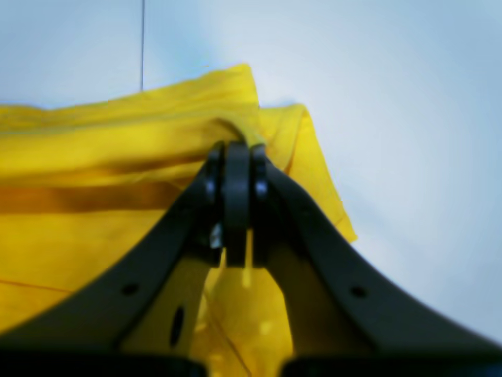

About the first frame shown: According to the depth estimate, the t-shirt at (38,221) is 173 millimeters from the camera.
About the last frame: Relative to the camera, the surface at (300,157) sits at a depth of 176 millimeters.
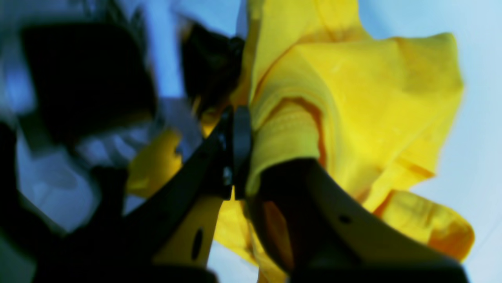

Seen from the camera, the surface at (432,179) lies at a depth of 222 millimeters.
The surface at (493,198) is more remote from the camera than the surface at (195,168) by 150 millimeters.
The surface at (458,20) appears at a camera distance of 203 millimeters.
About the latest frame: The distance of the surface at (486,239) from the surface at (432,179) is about 102 millimeters.
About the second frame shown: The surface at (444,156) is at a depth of 220 millimeters.
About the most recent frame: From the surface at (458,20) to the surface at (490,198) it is 190 millimeters.
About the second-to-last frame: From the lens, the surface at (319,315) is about 65 millimeters away.
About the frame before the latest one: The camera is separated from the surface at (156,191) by 172 millimeters.
